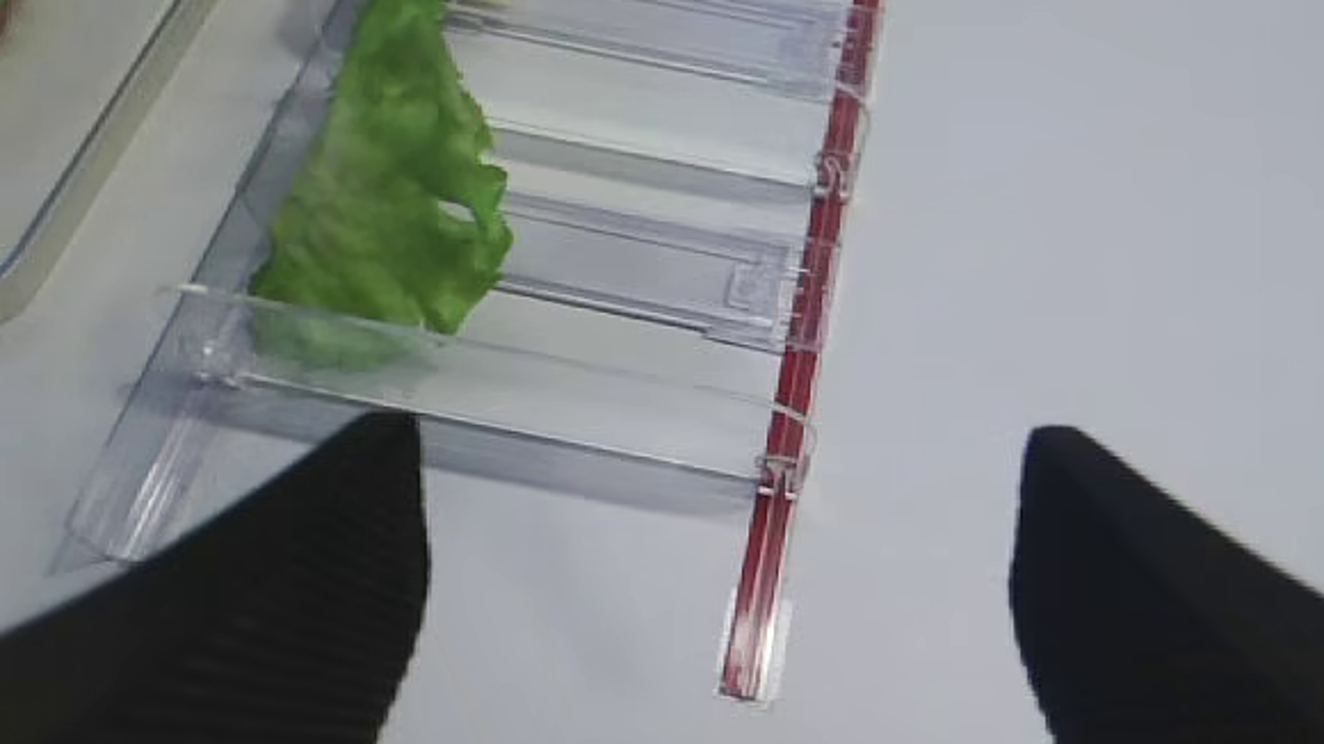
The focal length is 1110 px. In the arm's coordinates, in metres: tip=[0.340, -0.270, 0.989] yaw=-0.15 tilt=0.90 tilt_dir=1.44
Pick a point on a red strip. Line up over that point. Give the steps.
Red strip: pixel (759, 599)
Going straight down, the gripper lands at: (742, 717)
Offset right in the picture ≈ 0.005 m
Offset up in the picture ≈ 0.030 m
Picture right, in the arm's axes = (cos(yaw), sin(yaw)) = (cos(-0.15), sin(-0.15)) = (0.989, -0.149)
Picture up, in the arm's axes = (-sin(yaw), cos(yaw)) = (0.149, 0.989)
Move = offset right · picture right + offset up · picture up = 0.005 · (0.989, -0.149) + 0.030 · (0.149, 0.989) = (0.009, 0.029) m
Target = tip + move = (0.340, -0.270) + (0.009, 0.029) = (0.349, -0.241) m
Distance to move = √(0.009² + 0.029²) = 0.030 m
Lined up before moving (within 0.02 m)? 0.030 ≥ 0.02, so no
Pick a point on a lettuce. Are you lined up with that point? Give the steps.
Lettuce: pixel (389, 233)
Going straight down, the gripper lands at: (742, 717)
Offset right in the picture ≈ -0.094 m
Offset up in the picture ≈ 0.113 m
Picture right, in the arm's axes = (cos(yaw), sin(yaw)) = (cos(-0.15), sin(-0.15)) = (0.989, -0.149)
Picture up, in the arm's axes = (-sin(yaw), cos(yaw)) = (0.149, 0.989)
Move = offset right · picture right + offset up · picture up = -0.094 · (0.989, -0.149) + 0.113 · (0.149, 0.989) = (-0.076, 0.126) m
Target = tip + move = (0.340, -0.270) + (-0.076, 0.126) = (0.264, -0.144) m
Distance to move = √((-0.076)² + 0.126²) = 0.147 m
Lined up (within 0.02 m)? 0.147 ≥ 0.02, so no
